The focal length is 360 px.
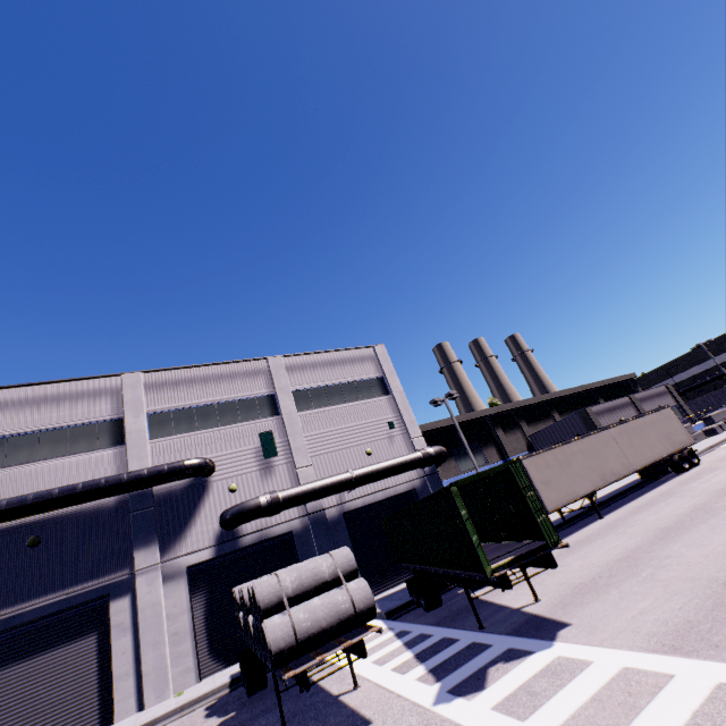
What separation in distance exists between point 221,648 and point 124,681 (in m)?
3.60

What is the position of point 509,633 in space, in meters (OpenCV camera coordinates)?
(3.61, 6.66, 8.93)

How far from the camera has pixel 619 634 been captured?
22.9ft

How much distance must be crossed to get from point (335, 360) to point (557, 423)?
87.7 feet

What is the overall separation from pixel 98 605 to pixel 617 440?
27.5 m

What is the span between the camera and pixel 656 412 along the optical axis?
24.3 meters

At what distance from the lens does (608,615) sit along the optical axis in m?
7.92

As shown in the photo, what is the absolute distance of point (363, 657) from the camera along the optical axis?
7637 mm

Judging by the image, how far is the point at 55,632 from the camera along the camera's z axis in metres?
14.5

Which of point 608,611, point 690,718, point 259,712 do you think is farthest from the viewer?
point 259,712

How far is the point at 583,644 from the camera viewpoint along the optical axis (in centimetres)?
711

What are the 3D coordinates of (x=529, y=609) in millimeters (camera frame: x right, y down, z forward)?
(4575, 6792, 9992)

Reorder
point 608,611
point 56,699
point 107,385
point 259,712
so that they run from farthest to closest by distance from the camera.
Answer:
point 107,385
point 56,699
point 259,712
point 608,611

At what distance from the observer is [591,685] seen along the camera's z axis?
5801 millimetres

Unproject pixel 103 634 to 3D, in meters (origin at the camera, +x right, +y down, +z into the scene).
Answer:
(-10.66, 11.17, 14.93)

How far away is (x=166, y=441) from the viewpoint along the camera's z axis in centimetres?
1919

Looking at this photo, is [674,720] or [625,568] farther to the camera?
[625,568]

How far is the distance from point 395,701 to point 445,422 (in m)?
31.4

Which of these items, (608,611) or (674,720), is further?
(608,611)

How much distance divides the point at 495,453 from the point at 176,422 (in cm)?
3218

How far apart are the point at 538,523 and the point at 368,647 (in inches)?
315

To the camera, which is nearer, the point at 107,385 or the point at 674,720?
the point at 674,720

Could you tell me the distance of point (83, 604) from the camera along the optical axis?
15.2 meters
